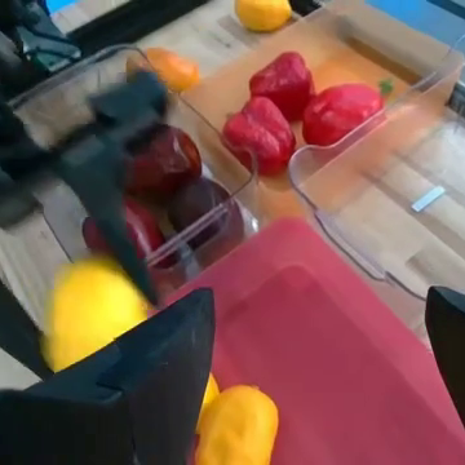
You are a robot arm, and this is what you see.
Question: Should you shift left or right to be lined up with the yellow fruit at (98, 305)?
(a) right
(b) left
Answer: b

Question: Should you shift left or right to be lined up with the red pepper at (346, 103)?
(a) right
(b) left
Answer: a

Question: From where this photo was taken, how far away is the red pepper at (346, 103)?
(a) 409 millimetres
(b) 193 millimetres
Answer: a

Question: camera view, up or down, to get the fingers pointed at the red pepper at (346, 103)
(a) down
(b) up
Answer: b

